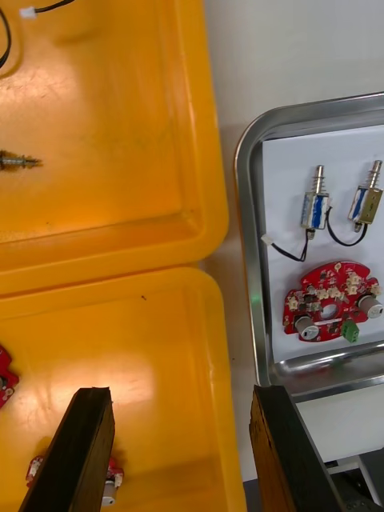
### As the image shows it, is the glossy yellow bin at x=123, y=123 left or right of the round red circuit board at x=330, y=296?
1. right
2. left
2.

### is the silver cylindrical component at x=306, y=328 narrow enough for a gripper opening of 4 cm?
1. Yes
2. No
1.

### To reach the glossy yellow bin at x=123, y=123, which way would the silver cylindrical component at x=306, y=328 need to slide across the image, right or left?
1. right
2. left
2.

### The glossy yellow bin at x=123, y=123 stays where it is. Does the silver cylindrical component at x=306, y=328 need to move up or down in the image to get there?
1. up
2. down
1.

